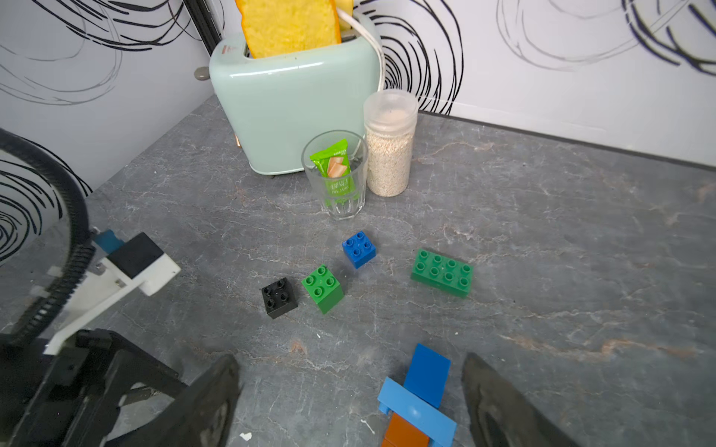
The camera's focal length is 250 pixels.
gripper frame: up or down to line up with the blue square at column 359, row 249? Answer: Down.
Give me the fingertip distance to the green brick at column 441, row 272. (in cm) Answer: Around 21.9 centimetres.
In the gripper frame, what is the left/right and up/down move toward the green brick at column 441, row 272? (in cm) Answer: Right: 10.2 centimetres, then down: 8.9 centimetres.
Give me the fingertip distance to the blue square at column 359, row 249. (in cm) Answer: Around 21.5 centimetres.
